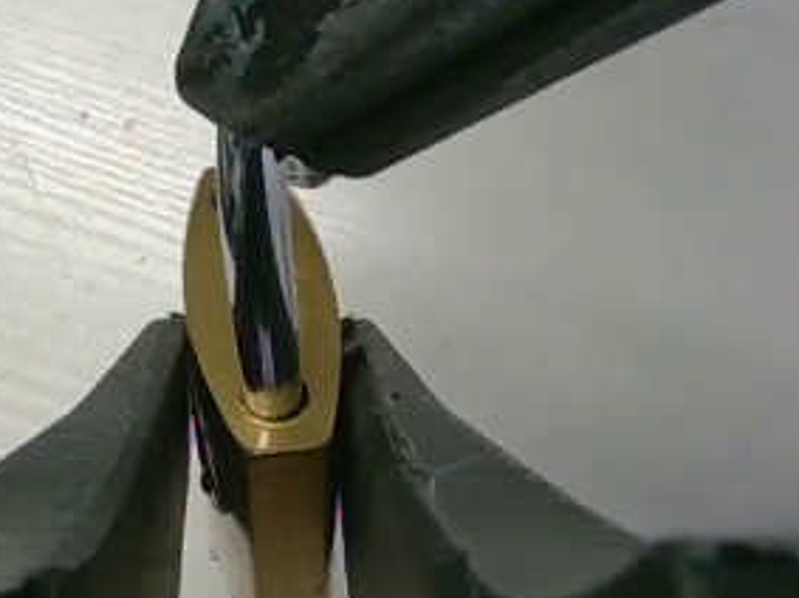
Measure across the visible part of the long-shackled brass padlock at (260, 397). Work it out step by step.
Physical size ≈ 1.7 cm
Opposite edges: (194, 402), (337, 393)
Size in the image = √((337 - 194)² + (402 - 393)²) = 143 px
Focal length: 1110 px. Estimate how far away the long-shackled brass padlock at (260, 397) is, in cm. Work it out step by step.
Depth = focal length × physical size / size in the image = 1110 × 1.7 / 143 = 13.2 cm
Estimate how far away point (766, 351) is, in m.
0.24
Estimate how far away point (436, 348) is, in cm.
23.8
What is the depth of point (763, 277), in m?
0.25
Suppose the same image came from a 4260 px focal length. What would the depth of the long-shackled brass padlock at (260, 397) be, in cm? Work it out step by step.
Depth = focal length × physical size / size in the image = 4260 × 1.7 / 143 = 50.6 cm
